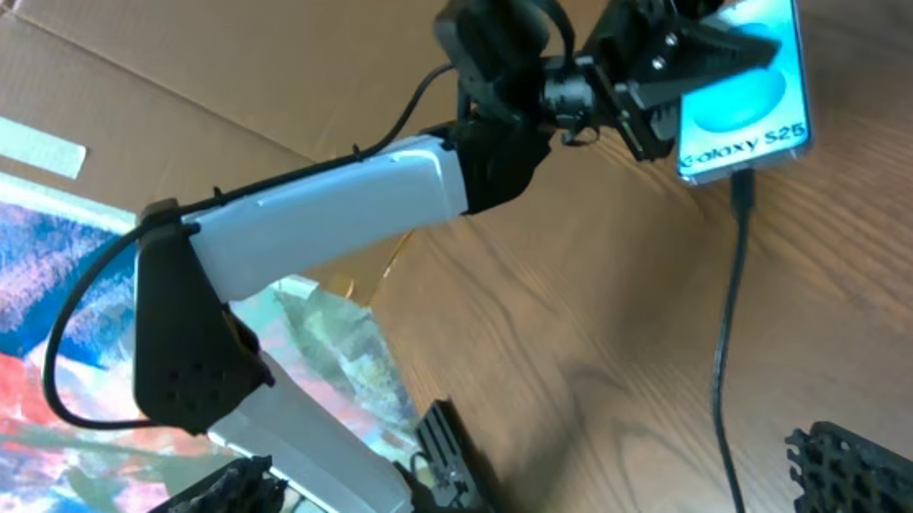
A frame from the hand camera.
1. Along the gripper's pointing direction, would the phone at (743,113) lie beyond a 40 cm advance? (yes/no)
no
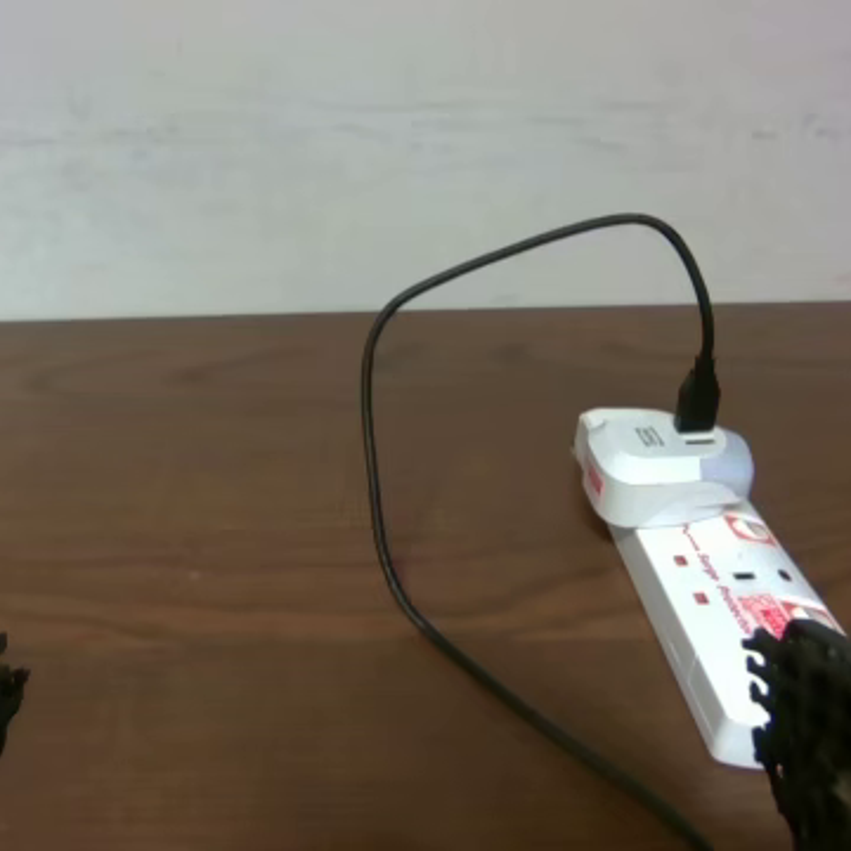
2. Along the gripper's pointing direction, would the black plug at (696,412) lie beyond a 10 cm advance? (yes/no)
yes
